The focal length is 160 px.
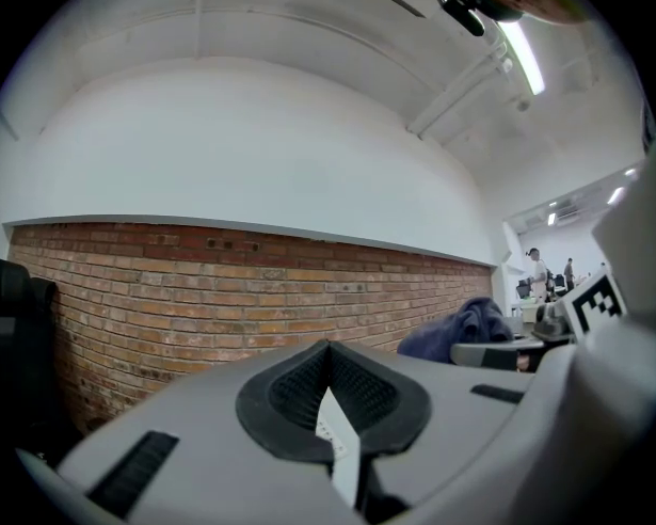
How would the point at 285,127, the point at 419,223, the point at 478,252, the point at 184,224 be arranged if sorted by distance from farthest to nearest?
the point at 478,252, the point at 419,223, the point at 285,127, the point at 184,224

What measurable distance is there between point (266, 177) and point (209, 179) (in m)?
0.237

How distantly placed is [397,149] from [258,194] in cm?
121.1

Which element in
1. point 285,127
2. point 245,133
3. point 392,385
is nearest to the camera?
point 392,385

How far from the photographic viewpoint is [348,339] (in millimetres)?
770

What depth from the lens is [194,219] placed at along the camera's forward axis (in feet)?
1.639

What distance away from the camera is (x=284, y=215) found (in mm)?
626

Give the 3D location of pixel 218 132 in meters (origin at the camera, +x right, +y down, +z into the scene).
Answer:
(-0.538, -0.634, 0.568)

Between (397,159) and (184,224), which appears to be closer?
(184,224)

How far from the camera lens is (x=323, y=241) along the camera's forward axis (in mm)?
832

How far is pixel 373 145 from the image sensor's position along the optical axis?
99.5cm

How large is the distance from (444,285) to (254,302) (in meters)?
1.429

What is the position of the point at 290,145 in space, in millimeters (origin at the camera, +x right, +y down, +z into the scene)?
(-193, -602, 711)

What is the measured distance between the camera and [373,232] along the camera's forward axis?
795 millimetres

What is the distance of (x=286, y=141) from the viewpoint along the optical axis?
706 mm

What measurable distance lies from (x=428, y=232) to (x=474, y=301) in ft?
3.401

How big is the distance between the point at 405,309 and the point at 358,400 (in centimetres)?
104.6

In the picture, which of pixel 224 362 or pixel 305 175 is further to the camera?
pixel 305 175

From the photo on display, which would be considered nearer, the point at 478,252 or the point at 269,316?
the point at 269,316

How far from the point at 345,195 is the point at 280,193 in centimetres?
32.2

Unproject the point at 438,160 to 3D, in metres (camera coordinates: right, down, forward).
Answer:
(1.334, -1.228, 1.517)

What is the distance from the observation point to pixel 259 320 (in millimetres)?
635

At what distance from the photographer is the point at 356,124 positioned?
3.247ft
